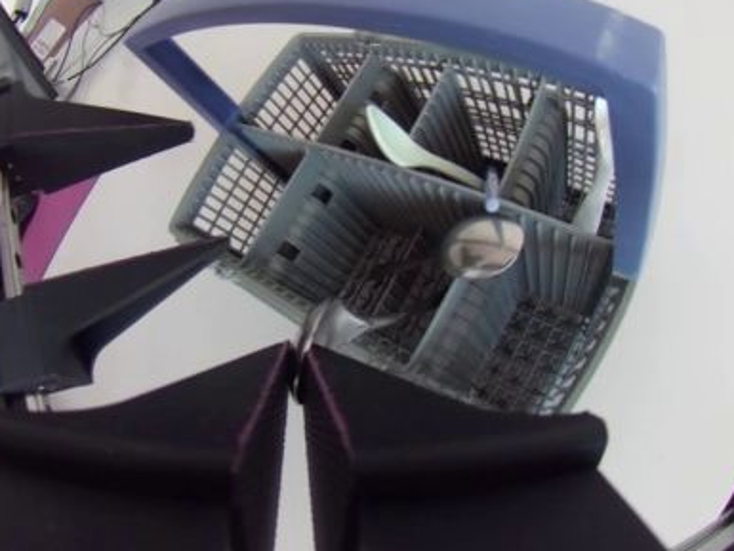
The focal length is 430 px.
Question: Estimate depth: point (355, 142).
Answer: 23.4 cm

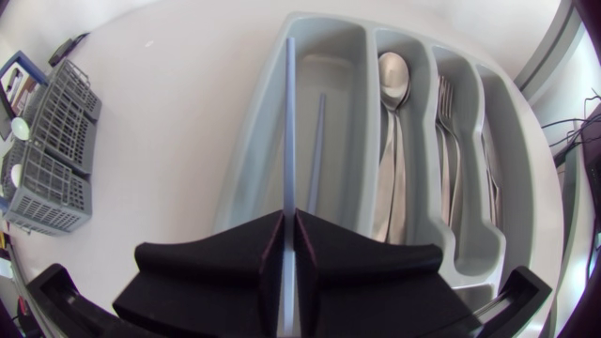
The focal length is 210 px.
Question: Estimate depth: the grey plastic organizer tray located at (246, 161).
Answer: 13.6 cm

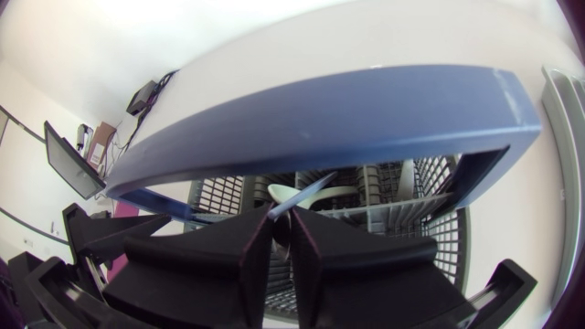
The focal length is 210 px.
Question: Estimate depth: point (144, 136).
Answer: 64.6 cm

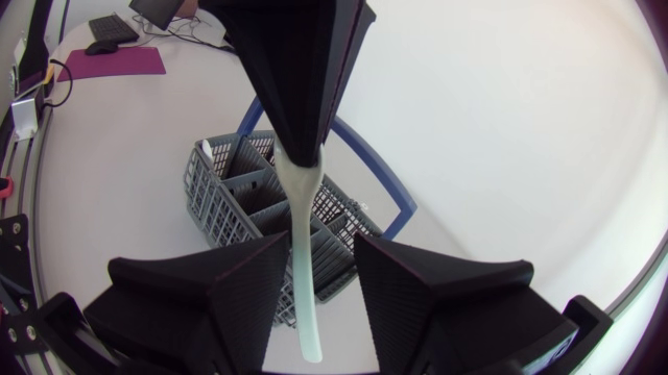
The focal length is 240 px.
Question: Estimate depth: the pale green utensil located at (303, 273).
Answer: 10.3 cm

